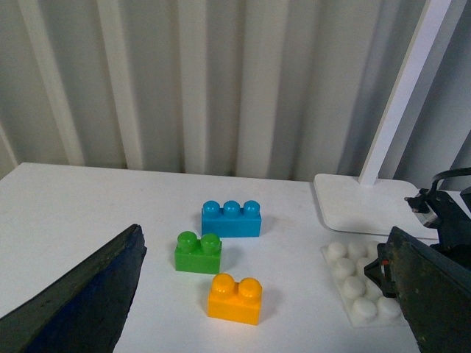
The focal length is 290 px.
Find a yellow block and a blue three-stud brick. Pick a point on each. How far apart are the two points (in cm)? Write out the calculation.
Yellow block: at (236, 297), depth ≈ 35.3 cm
Blue three-stud brick: at (232, 219), depth ≈ 47.1 cm
Offset in the image plane ≈ 7.9 cm
Depth offset = 47.1 - 35.3 = 11.8 cm
Straight-line distance = sqrt(offset in the image plane^2 + depth offset^2) = sqrt(7.9^2 + 11.8^2) = 14.2 cm
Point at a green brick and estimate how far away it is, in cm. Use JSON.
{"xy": [197, 254], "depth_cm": 40.6}
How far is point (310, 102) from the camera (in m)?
0.616
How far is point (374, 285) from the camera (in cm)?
39.4
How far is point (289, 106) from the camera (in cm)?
62.6
